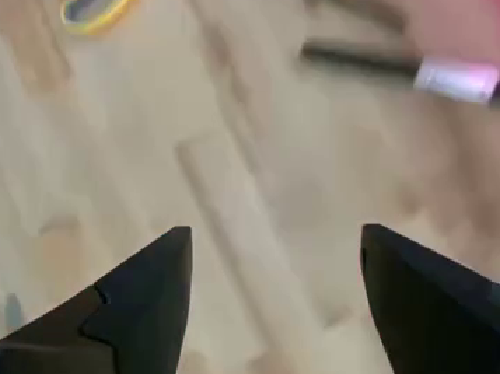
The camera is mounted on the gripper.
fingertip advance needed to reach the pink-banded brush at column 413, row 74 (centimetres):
19.2
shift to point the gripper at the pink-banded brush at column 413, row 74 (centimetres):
9.6 right, 1.2 up
